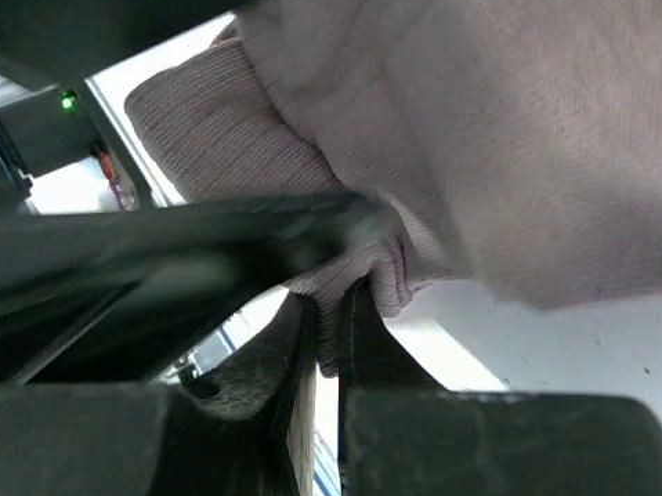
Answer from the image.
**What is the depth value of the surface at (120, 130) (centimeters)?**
About 42.3 centimeters.

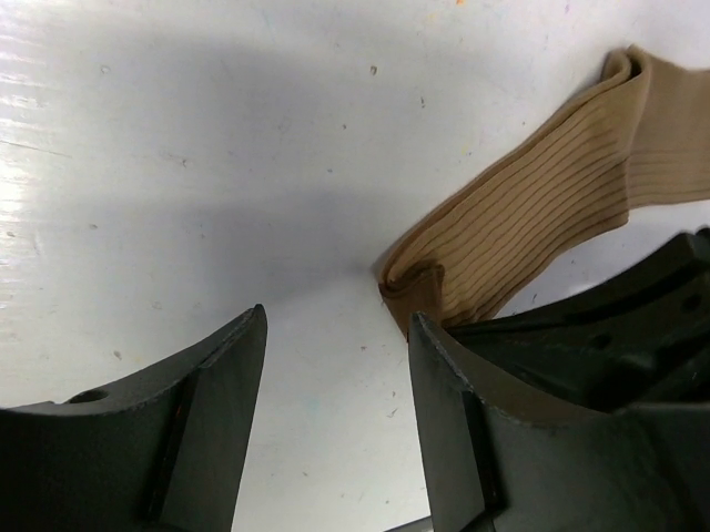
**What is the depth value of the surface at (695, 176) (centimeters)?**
About 28.1 centimeters.

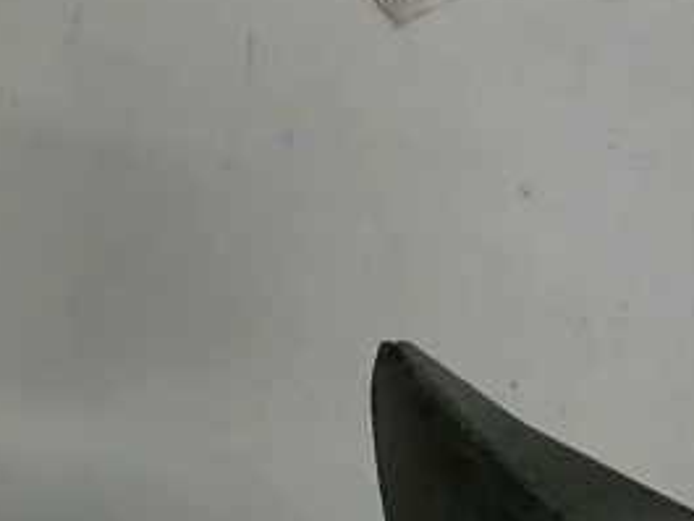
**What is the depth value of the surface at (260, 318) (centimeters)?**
About 36.1 centimeters.

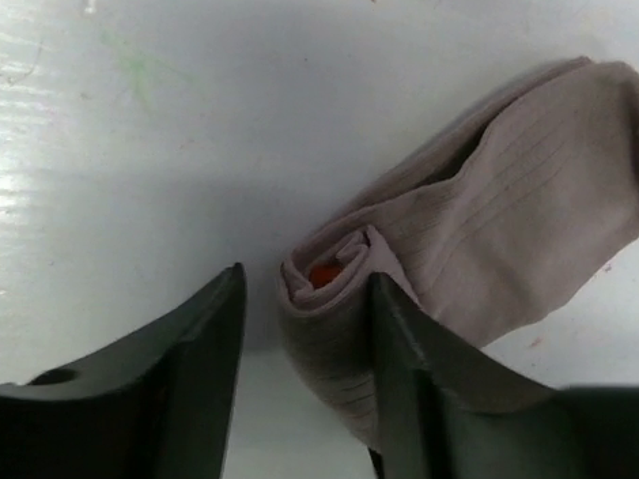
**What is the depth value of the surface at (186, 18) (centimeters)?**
About 12.9 centimeters.

